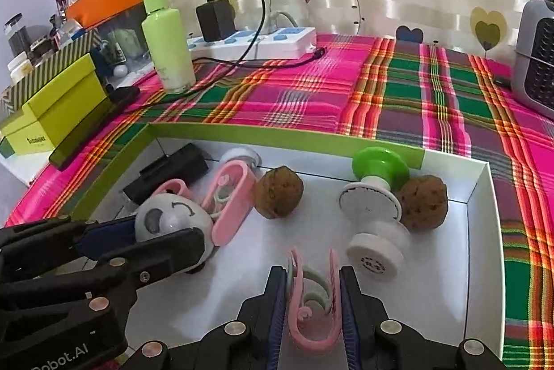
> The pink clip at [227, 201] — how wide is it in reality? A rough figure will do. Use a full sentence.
The pink clip at [227, 201] measures 26 millimetres across.
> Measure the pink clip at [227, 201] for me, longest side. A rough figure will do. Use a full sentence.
From one end to the other, the pink clip at [227, 201] is roughly 45 millimetres.
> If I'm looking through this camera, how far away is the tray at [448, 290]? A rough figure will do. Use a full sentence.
The tray at [448, 290] is at a depth of 119 millimetres.
